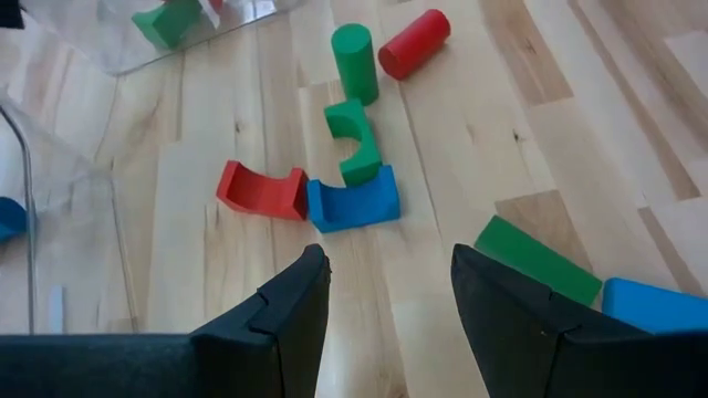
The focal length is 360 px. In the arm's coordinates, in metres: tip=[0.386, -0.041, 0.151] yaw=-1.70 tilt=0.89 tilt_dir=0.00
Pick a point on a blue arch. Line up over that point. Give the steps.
Blue arch: pixel (353, 199)
Where the gripper would land: (410, 341)
Offset right in the picture ≈ -0.033 m
Offset up in the picture ≈ 0.094 m
Picture right, in the arm's axes = (cos(yaw), sin(yaw)) = (cos(-1.70), sin(-1.70)) = (-0.129, -0.992)
Picture up, in the arm's axes = (-sin(yaw), cos(yaw)) = (0.992, -0.129)
Move = offset right · picture right + offset up · picture up = -0.033 · (-0.129, -0.992) + 0.094 · (0.992, -0.129) = (0.098, 0.021) m
Goal = tip + move = (0.386, -0.041) + (0.098, 0.021) = (0.484, -0.020) m
Length of the move = √(0.098² + 0.021²) = 0.100 m
Lined up before the move (within 0.02 m)? 0.100 ≥ 0.02, so no
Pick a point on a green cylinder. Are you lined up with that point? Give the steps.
Green cylinder: pixel (354, 61)
Where the gripper would land: (410, 341)
Offset right in the picture ≈ -0.024 m
Offset up in the picture ≈ 0.181 m
Picture right, in the arm's axes = (cos(yaw), sin(yaw)) = (cos(-1.70), sin(-1.70)) = (-0.129, -0.992)
Picture up, in the arm's axes = (-sin(yaw), cos(yaw)) = (0.992, -0.129)
Move = offset right · picture right + offset up · picture up = -0.024 · (-0.129, -0.992) + 0.181 · (0.992, -0.129) = (0.183, 0.000) m
Goal = tip + move = (0.386, -0.041) + (0.183, 0.000) = (0.569, -0.041) m
Length of the move = √(0.183² + 0.000²) = 0.183 m
Lined up (within 0.02 m)? 0.183 ≥ 0.02, so no
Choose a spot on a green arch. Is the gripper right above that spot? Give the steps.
Green arch: pixel (367, 142)
Where the gripper would land: (410, 341)
Offset right in the picture ≈ -0.019 m
Offset up in the picture ≈ 0.130 m
Picture right, in the arm's axes = (cos(yaw), sin(yaw)) = (cos(-1.70), sin(-1.70)) = (-0.129, -0.992)
Picture up, in the arm's axes = (-sin(yaw), cos(yaw)) = (0.992, -0.129)
Move = offset right · picture right + offset up · picture up = -0.019 · (-0.129, -0.992) + 0.130 · (0.992, -0.129) = (0.131, 0.002) m
Goal = tip + move = (0.386, -0.041) + (0.131, 0.002) = (0.517, -0.039) m
Length of the move = √(0.131² + 0.002²) = 0.131 m
Lined up (within 0.02 m)? 0.131 ≥ 0.02, so no
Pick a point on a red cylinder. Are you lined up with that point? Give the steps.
Red cylinder: pixel (415, 44)
Where the gripper would land: (410, 341)
Offset right in the picture ≈ 0.023 m
Offset up in the picture ≈ 0.225 m
Picture right, in the arm's axes = (cos(yaw), sin(yaw)) = (cos(-1.70), sin(-1.70)) = (-0.129, -0.992)
Picture up, in the arm's axes = (-sin(yaw), cos(yaw)) = (0.992, -0.129)
Move = offset right · picture right + offset up · picture up = 0.023 · (-0.129, -0.992) + 0.225 · (0.992, -0.129) = (0.220, -0.052) m
Goal = tip + move = (0.386, -0.041) + (0.220, -0.052) = (0.606, -0.093) m
Length of the move = √(0.220² + (-0.052)²) = 0.226 m
Lined up (within 0.02 m)? 0.226 ≥ 0.02, so no
